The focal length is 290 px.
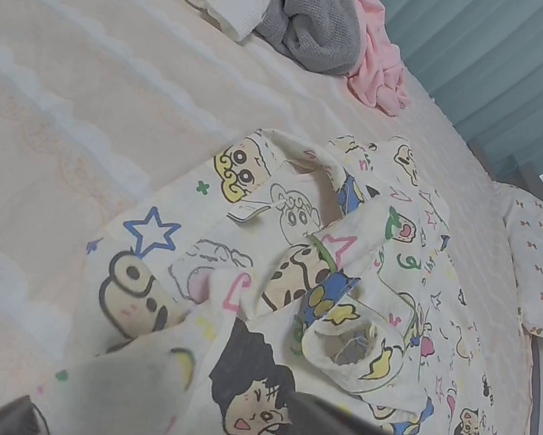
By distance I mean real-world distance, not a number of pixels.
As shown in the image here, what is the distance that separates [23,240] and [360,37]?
0.420 metres

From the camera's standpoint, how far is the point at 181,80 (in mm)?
192

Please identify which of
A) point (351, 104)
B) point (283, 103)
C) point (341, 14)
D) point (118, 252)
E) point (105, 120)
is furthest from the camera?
point (351, 104)

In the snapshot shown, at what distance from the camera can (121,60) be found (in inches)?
6.56

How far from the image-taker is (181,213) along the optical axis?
137 mm

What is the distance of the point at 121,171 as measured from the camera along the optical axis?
0.129 metres

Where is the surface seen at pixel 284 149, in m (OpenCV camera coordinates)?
(0.010, -0.047, 0.208)

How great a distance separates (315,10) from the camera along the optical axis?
29.4 cm

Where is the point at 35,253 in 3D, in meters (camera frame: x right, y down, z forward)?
(-0.091, 0.012, 0.087)

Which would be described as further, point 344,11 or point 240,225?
point 344,11

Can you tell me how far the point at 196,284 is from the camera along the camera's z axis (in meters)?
0.124

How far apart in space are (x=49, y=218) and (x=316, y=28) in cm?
33.0

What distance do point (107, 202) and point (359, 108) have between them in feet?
1.194

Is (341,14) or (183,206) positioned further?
(341,14)

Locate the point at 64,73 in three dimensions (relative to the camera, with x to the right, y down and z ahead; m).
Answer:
(-0.113, -0.091, 0.132)

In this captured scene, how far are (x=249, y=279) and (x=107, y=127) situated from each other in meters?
0.111

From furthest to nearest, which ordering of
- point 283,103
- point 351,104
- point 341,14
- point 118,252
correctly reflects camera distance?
1. point 351,104
2. point 341,14
3. point 283,103
4. point 118,252

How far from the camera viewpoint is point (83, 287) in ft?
0.308

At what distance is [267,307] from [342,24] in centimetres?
32.6

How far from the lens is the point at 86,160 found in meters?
0.119

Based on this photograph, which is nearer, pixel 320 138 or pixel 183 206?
pixel 183 206

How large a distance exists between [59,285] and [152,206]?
0.057 metres

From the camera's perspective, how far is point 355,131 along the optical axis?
33.8cm
